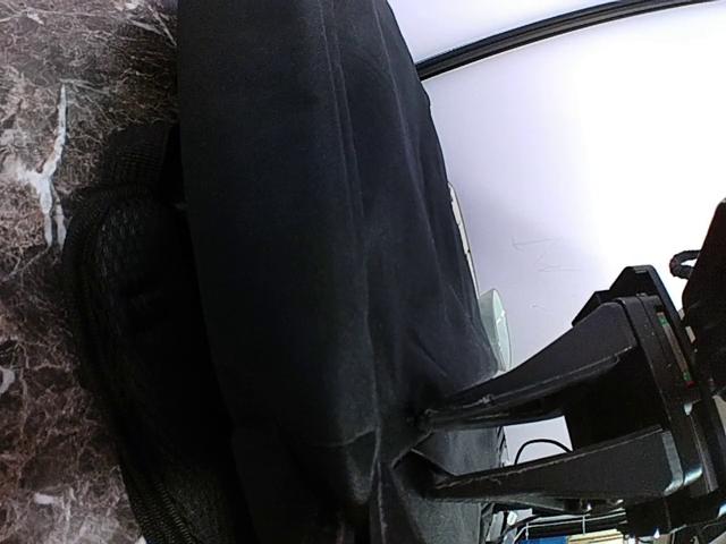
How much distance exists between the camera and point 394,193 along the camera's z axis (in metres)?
0.156

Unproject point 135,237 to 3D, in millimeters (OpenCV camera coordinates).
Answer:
(-78, -13, 125)

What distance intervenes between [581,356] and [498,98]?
0.721m

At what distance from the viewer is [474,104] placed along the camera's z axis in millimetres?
709

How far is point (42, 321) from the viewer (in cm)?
10.2

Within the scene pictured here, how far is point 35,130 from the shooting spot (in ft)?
0.352

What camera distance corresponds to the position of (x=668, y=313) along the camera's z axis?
10.9cm

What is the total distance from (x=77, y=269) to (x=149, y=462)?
0.072 m

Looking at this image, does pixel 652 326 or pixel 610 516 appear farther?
pixel 610 516

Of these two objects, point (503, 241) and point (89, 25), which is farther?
point (503, 241)

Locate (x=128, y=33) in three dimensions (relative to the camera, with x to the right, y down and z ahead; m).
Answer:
(-0.116, -0.124, 0.151)

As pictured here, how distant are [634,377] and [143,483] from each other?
0.177 meters

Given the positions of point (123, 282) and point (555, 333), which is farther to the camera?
point (555, 333)

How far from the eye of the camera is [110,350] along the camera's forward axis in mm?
112

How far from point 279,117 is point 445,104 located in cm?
73.7

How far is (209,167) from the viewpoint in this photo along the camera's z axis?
0.326 ft

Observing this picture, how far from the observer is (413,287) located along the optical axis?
15.6 cm
